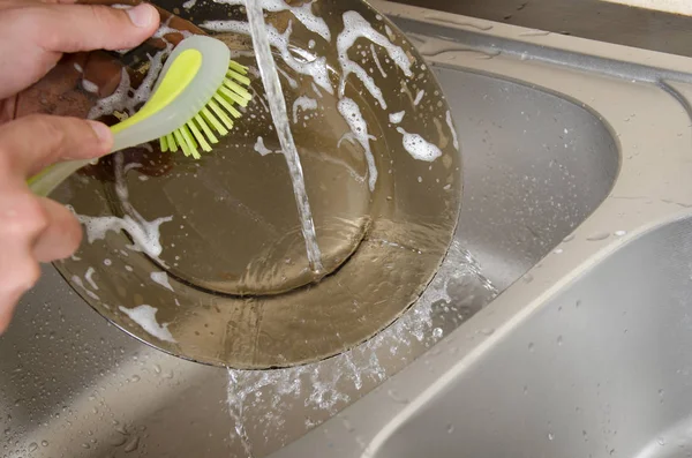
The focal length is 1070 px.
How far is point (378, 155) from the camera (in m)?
0.704
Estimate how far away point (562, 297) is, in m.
0.661
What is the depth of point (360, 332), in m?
0.642
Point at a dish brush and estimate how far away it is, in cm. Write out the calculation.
Position in the image: (175, 106)
Endpoints: (37, 194), (245, 67)
Apparent span = √((245 - 37)² + (194 - 67)²) = 244 px
True span ≈ 14.5 cm
Depth = focal length × true span / apparent span = 1070 × 14.5 / 244 = 63.6 cm
